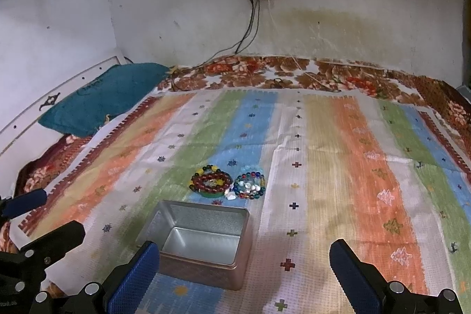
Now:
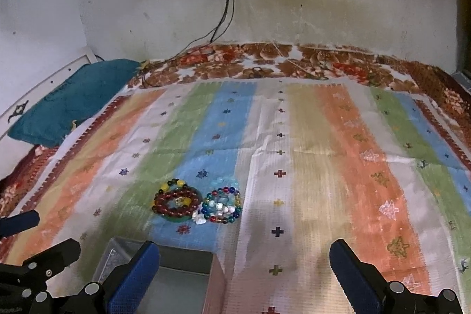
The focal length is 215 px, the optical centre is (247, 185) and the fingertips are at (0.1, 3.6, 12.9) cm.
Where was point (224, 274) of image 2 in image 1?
[250, 236]
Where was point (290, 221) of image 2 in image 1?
[304, 200]
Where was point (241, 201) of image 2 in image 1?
[265, 183]
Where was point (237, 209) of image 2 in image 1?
[261, 188]
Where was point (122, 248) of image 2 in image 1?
[168, 210]
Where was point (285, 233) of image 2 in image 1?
[300, 207]
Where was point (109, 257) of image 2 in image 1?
[155, 218]
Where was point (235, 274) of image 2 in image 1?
[259, 236]
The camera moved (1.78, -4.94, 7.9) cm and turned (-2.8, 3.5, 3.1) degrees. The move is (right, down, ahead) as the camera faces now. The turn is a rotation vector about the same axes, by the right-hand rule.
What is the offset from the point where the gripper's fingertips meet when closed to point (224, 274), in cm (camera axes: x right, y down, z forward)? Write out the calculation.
In image 1: (250, 236)
Lens distortion: too large to triangulate
Depth ≈ 23.7 cm
Right of the camera ≈ -2.8 cm
Down from the camera ≈ 10.4 cm
From the fingertips = (right, down, depth) - fingertips = (-2.8, 10.4, 23.7) - (0.1, 3.6, 12.9) = (-2.9, 6.8, 10.8) cm
Is that point where the fingertips would close? no
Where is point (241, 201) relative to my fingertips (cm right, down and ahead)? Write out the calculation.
In image 1: (265, 183)
Lens distortion: small
Without the rotation = (265, 183) rotated by (2.8, -3.5, -3.1) degrees = (251, 172)
Disparity in y = 172 - 201 = -29 px
Pixels from centre = 172 - 185 = -13 px
Depth = (focal length * move down - pixels from centre * move ahead) / disparity = (215 * (-4.94) - (-13) * 7.9) / (-29) = (-1062.1 - (-102.7)) / (-29) = -959.4 / (-29) = 33.1 cm
Right of the camera = (x - centre x) * depth / focal length = (241 - 247) * 33.1 / 215 = -0.9 cm
Down from the camera = (y - centre y) * depth / focal length = (201 - 185) * 33.1 / 215 = 2.5 cm
From the fingertips = (right, down, depth) - fingertips = (-0.9, 2.5, 33.1) - (0.1, 3.6, 12.9) = (-1.0, -1.1, 20.2) cm
Is that point where the fingertips would close? no
